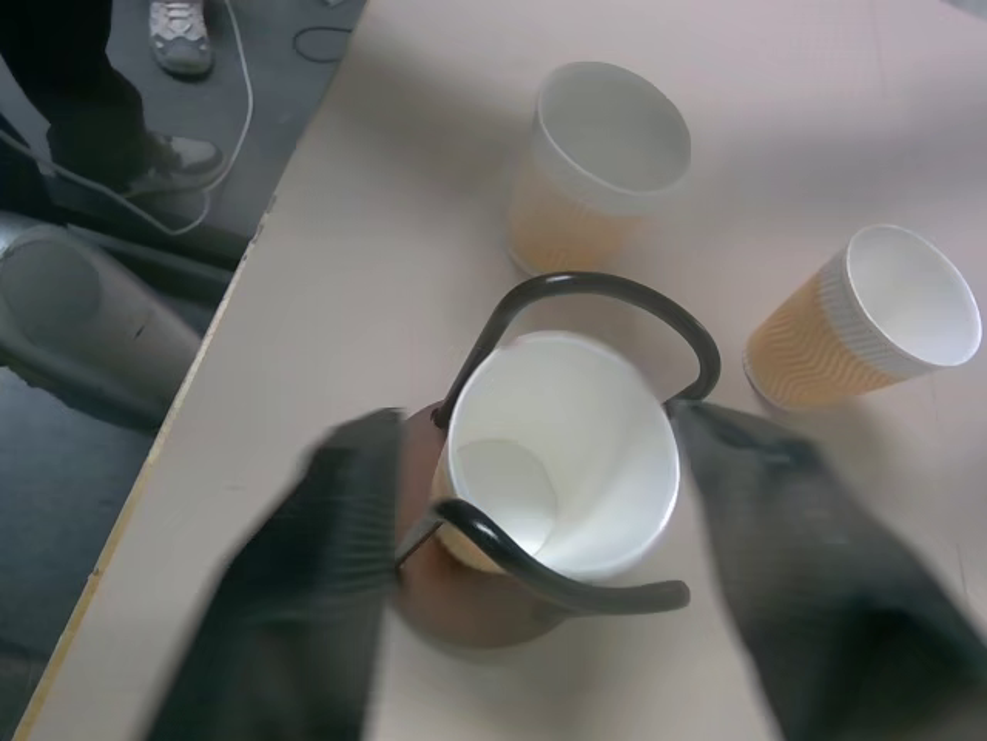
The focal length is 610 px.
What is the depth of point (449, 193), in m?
0.331
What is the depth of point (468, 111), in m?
0.360
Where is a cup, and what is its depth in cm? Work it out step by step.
Location: (913, 297)
Edge pixels: (836, 256), (876, 388)
Size in pixels = sqrt((876 - 836)**2 + (388 - 256)**2) = 138 px
Physical size ~ 6.6 cm
Depth = focal length * physical size / size in pixels = 610 * 6.6 / 138 = 29.2 cm
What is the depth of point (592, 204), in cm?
26.4
